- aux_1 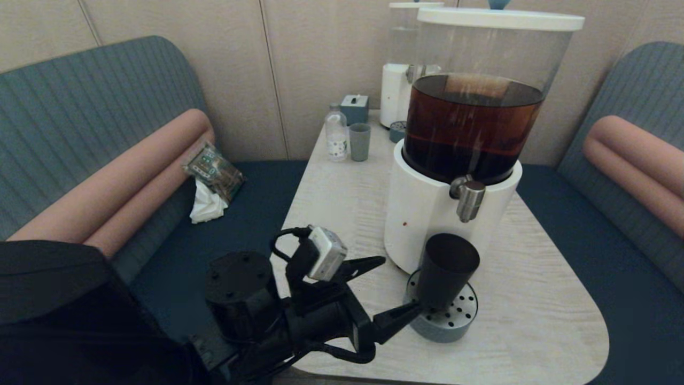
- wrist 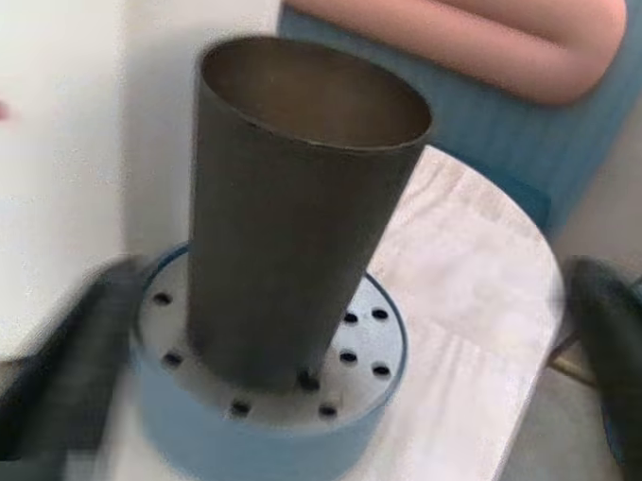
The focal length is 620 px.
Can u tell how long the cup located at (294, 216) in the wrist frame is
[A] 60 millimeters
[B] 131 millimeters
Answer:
[B] 131 millimeters
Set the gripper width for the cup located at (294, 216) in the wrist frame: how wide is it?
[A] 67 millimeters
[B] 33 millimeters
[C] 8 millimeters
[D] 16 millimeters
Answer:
[A] 67 millimeters
